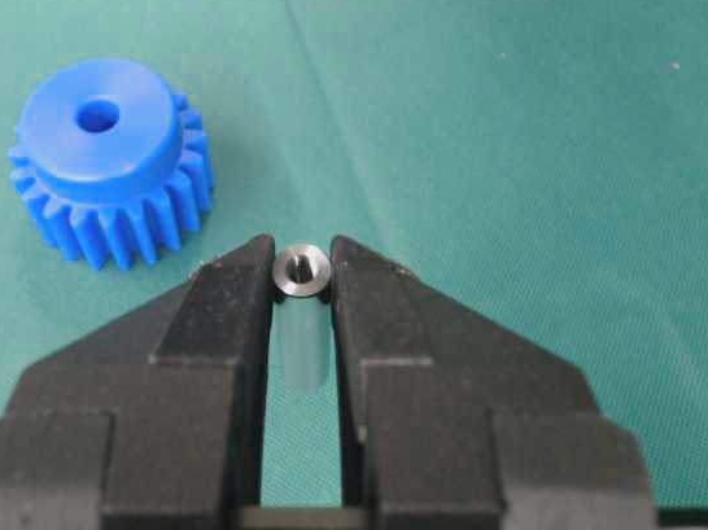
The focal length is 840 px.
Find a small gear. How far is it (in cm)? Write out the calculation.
Pixel: (114, 176)
Opposite edges: (62, 70), (159, 245)
Size in pixels = √((159 − 62)² + (245 − 70)²) = 200 px
Real size ≈ 6.5 cm
Depth = focal length × real size / size in pixels = 840 × 6.5 / 200 = 27.3 cm
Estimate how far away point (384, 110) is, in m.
0.321
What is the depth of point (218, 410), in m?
0.088
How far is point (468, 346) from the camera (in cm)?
10.2
